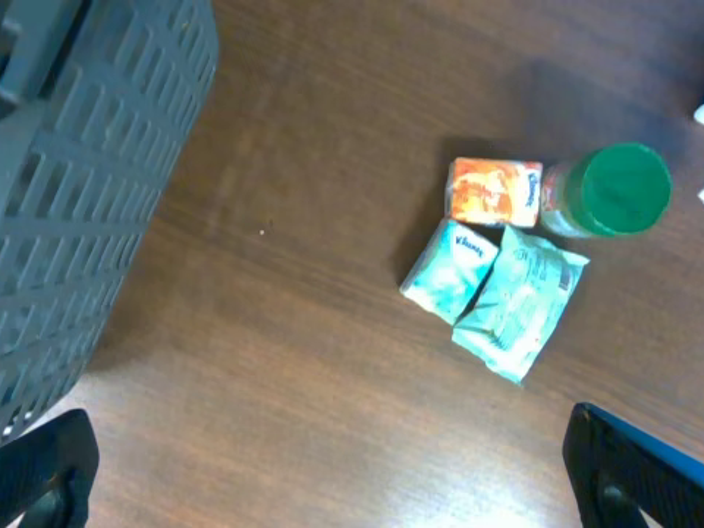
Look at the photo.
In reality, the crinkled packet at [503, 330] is 6 cm wide.
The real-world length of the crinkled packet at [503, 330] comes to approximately 11 cm.
